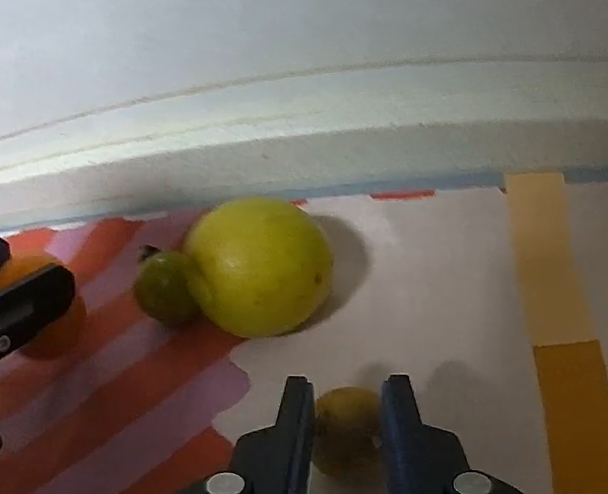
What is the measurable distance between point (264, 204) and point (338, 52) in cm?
6.9

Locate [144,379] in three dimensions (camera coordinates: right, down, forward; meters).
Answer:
(-0.061, 0.049, 0.175)

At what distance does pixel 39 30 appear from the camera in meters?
0.184

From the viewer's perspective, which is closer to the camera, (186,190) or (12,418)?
(12,418)

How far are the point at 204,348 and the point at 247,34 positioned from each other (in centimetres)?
12.1

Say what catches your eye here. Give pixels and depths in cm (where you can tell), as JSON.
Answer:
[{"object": "orange", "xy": [51, 328]}, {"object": "small yellow fruit", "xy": [345, 428], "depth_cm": 12.0}]

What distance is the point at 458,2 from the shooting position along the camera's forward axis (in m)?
0.157

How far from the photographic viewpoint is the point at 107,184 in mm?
225

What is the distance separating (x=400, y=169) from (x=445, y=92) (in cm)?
3.6

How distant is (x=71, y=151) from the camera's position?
0.229m

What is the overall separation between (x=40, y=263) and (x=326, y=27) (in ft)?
0.448

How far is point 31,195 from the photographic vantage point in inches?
9.37

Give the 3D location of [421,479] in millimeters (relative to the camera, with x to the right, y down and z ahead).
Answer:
(20, 40, 77)

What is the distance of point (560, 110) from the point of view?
0.553ft

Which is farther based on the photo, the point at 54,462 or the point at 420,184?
the point at 420,184

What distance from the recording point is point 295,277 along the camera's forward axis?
153mm

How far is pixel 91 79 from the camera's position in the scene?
20.2 cm

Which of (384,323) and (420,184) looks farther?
(420,184)
